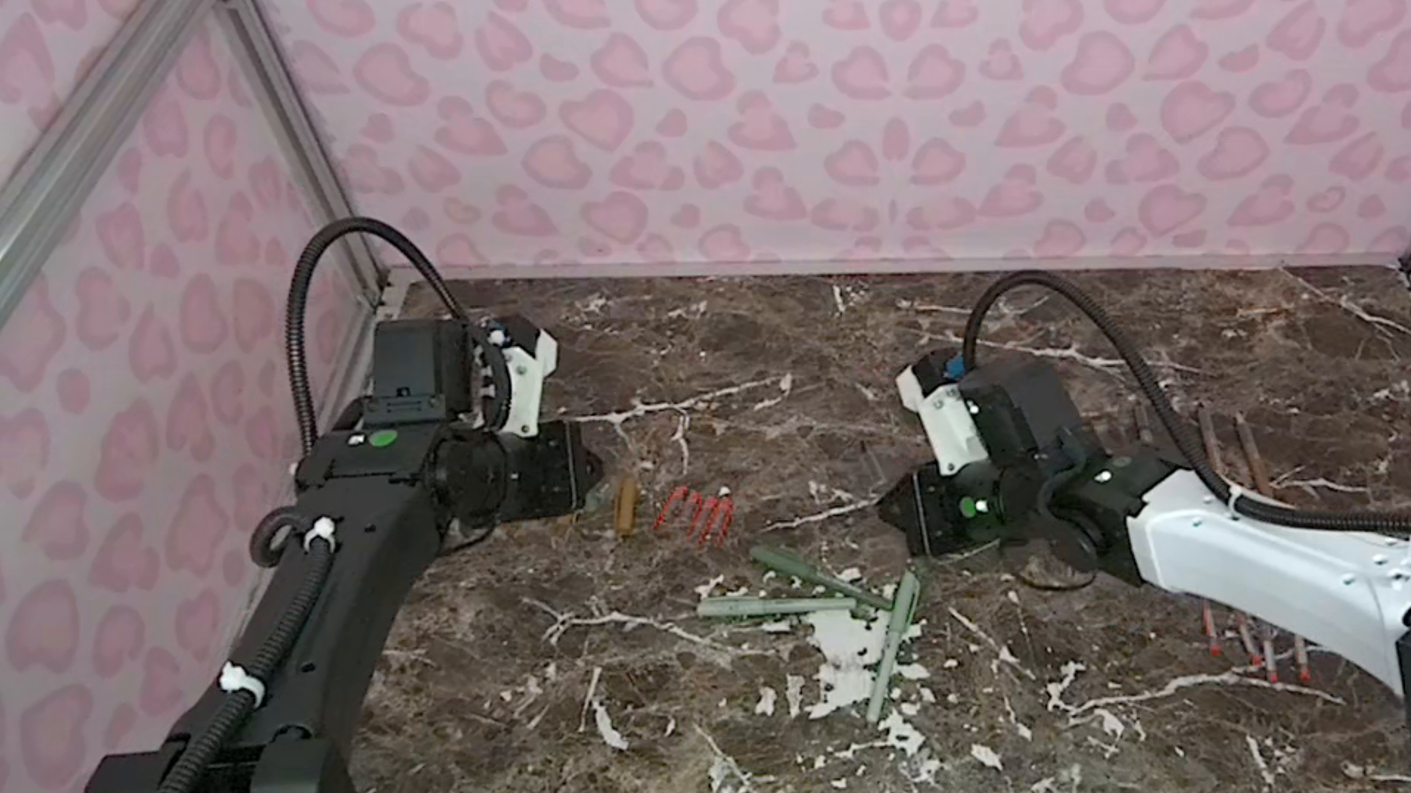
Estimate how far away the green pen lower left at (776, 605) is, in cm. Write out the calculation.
Edges: (698, 605), (854, 605)
Actual span ≈ 13.7 cm
Apparent span = 854 − 698 = 156 px
Focal length ≈ 1100 px
Distance = focal length × actual span / apparent span = 1100 × 13.7 / 156 = 96.6 cm
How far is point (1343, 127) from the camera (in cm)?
113.6
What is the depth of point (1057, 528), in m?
0.674
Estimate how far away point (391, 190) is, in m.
1.187
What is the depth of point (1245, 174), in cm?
117.8
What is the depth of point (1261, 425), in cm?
109.1
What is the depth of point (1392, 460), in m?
1.065
